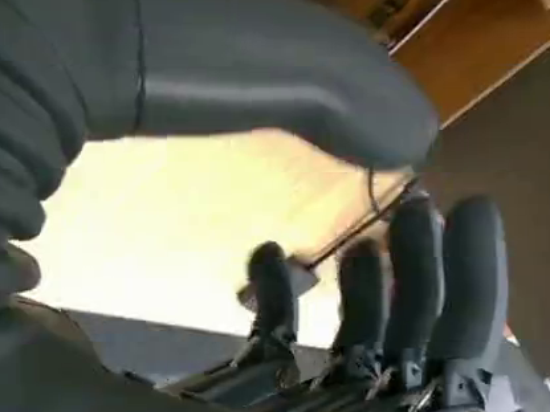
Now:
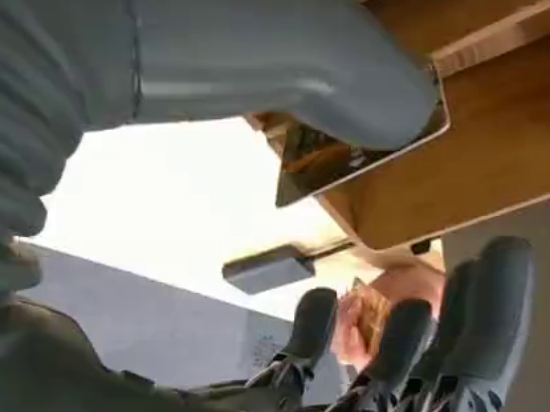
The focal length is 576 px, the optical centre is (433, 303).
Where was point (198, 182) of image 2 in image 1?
[204, 204]
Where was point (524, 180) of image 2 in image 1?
[498, 55]
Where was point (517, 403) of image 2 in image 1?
[540, 287]
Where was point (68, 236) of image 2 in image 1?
[97, 292]
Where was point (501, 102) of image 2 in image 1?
[460, 11]
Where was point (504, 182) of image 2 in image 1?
[483, 62]
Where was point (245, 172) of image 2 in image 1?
[243, 185]
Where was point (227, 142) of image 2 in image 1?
[224, 155]
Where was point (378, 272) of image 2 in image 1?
hidden
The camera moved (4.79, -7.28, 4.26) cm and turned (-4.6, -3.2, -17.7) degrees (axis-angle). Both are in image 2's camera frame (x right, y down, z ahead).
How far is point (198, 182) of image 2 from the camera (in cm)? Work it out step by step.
In image 1: (204, 204)
Lens distortion: small
Without the rotation = (204, 204) rotated by (4.6, 3.2, 17.7) degrees = (283, 98)
Disparity in x = 283 − 198 = 85 px
Pixels from centre = 283 − 433 = -150 px
Depth = (focal length × move right − pixels from centre × move ahead) / disparity = (576 × 4.79 − (-150) × 4.26) / 85 = (2759.04 − (-639)) / 85 = 3398.04 / 85 = 40.0 cm
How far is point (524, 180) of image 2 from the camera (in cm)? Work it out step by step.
In image 1: (498, 55)
Lens distortion: small
Without the rotation = (498, 55) rotated by (4.6, 3.2, 17.7) degrees = (617, 34)
Disparity in y = 34 − 180 = -146 px
Pixels from centre = 34 − 303 = -269 px
Depth = (focal length × move down − pixels from centre × move ahead) / disparity = (576 × (-7.28) − (-269) × 4.26) / (-146) = (-4193.28 − (-1145.94)) / (-146) = -3047.34 / (-146) = 20.9 cm
